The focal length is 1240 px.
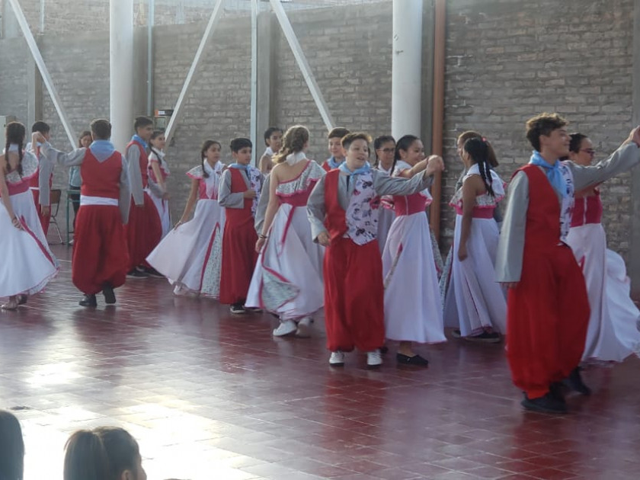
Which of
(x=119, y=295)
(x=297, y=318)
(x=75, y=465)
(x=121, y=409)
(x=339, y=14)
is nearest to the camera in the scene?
(x=75, y=465)

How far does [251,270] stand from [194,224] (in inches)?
49.9

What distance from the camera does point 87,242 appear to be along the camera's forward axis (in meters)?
11.4

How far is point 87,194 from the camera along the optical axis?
11488 millimetres

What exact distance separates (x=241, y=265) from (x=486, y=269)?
8.61ft

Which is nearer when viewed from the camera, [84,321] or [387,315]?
[387,315]

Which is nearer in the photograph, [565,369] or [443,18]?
[565,369]

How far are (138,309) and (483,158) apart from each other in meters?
4.04

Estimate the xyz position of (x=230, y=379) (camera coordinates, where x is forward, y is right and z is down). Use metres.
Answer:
(8.16, -0.59, 0.92)

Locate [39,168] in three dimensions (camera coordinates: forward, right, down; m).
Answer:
(12.41, -2.83, -0.73)

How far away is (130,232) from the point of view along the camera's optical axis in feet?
46.9

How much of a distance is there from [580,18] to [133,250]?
566 centimetres

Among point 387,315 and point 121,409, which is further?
point 387,315

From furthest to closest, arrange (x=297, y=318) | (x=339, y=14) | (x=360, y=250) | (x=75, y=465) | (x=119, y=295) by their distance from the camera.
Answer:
(x=339, y=14)
(x=119, y=295)
(x=297, y=318)
(x=360, y=250)
(x=75, y=465)

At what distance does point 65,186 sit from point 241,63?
505 cm

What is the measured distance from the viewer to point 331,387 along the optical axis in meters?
7.95

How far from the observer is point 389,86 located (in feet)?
50.5

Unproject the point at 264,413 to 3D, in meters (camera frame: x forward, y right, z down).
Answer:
(7.14, -0.32, 1.00)

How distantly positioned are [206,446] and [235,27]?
40.1 feet

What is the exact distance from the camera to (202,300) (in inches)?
487

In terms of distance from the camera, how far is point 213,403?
24.3ft

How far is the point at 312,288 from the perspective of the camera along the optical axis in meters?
10.2

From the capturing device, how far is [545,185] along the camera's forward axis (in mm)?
7177
